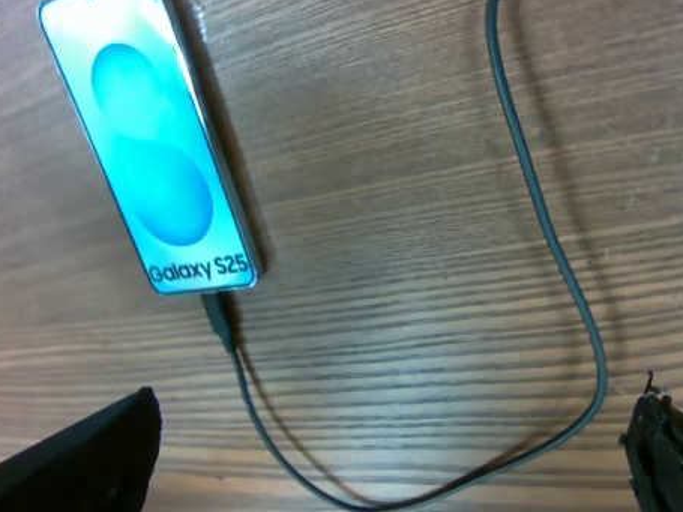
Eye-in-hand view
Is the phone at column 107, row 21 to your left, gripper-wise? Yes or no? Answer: yes
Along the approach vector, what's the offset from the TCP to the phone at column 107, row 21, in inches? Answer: 6.1 inches
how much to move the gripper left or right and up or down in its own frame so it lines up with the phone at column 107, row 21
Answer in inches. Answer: 4.9 inches left, 2.8 inches up
